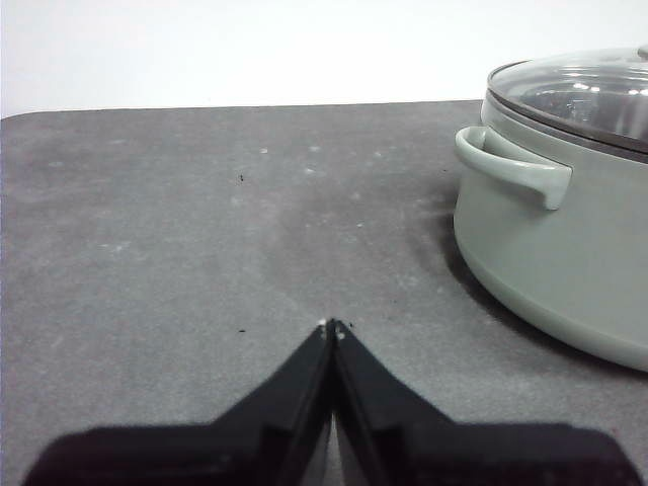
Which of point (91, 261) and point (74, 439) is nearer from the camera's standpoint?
point (74, 439)

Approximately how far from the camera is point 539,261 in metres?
0.267

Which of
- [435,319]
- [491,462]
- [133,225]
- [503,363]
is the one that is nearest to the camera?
[491,462]

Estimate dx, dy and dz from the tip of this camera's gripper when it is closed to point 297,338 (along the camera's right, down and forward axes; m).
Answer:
(-0.022, 0.035, 0.168)

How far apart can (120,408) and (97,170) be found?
1.147 feet

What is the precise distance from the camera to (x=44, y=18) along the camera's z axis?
64.3cm

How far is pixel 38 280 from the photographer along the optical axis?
345mm

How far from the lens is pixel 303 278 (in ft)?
1.163

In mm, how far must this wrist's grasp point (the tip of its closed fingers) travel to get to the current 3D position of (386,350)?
169

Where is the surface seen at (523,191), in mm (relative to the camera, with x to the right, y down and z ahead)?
(108, -29, 260)

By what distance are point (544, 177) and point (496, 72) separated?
0.134 m

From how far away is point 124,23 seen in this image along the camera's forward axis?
2.180 ft

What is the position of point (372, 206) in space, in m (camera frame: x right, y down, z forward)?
(0.041, -0.038, 0.460)

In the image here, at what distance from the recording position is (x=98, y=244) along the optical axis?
1.278 ft

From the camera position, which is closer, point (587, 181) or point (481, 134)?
point (587, 181)

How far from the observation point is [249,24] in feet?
2.274

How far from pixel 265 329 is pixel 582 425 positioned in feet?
0.631

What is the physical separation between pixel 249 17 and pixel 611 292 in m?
0.633

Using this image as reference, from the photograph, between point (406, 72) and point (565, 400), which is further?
point (406, 72)

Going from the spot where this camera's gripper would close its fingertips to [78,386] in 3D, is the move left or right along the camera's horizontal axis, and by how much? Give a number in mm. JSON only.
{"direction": "left", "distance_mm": 144}

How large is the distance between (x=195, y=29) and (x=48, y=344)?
548 mm

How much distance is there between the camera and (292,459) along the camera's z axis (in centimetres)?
7.5

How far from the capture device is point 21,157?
54.6 centimetres

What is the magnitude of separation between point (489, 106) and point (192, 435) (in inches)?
11.39

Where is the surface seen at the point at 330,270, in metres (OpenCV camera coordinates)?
(-0.001, 0.022, 0.365)

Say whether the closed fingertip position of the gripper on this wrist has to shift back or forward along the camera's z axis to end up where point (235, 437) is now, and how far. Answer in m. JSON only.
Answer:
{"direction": "back", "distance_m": 0.077}

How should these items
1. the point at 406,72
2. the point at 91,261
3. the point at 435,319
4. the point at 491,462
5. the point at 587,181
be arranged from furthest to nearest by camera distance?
the point at 406,72, the point at 91,261, the point at 435,319, the point at 587,181, the point at 491,462
